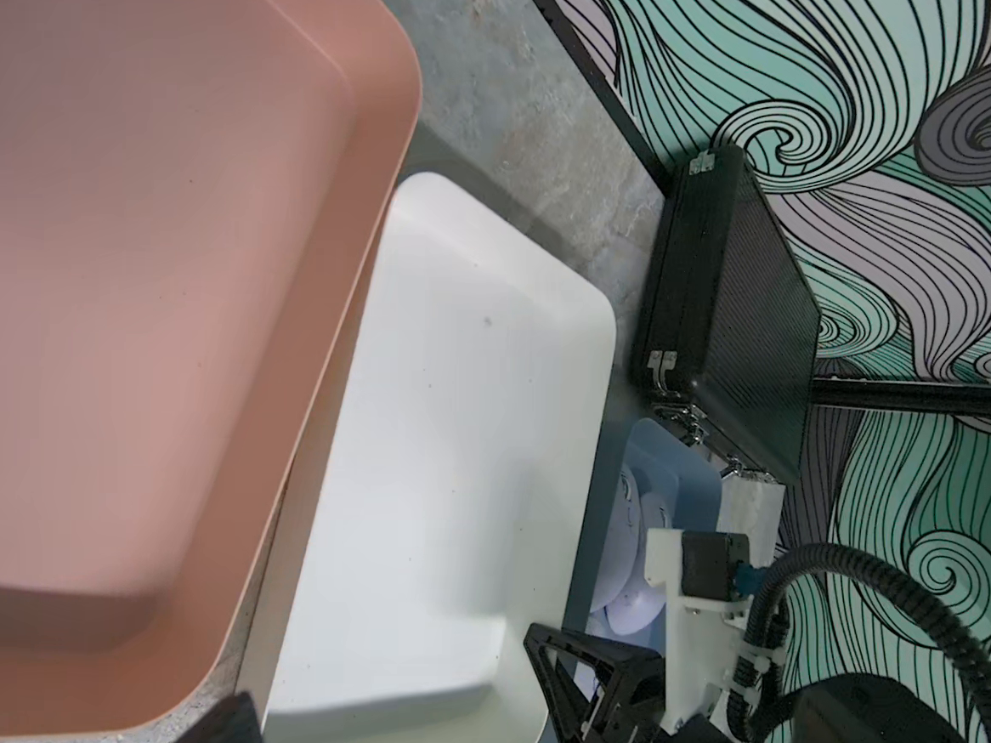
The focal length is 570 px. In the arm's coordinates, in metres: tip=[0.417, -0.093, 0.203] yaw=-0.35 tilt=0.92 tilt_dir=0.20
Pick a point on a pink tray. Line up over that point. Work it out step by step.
Pink tray: pixel (71, 88)
Spot straight below the gripper: (158, 516)
Error right in the image ≈ -0.024 m
Error up in the image ≈ 0.142 m
Image right, in the arm's axes = (cos(yaw), sin(yaw)) = (cos(-0.35), sin(-0.35)) = (0.939, -0.343)
Image up, in the arm's axes = (-sin(yaw), cos(yaw)) = (0.343, 0.939)
Move = error right · image right + error up · image up = -0.024 · (0.939, -0.343) + 0.142 · (0.343, 0.939) = (0.026, 0.142) m
Target = tip + move = (0.417, -0.093) + (0.026, 0.142) = (0.443, 0.049) m
Distance to move = √(0.026² + 0.142²) = 0.144 m
Lined up before moving (within 0.02 m)? 0.144 ≥ 0.02, so no
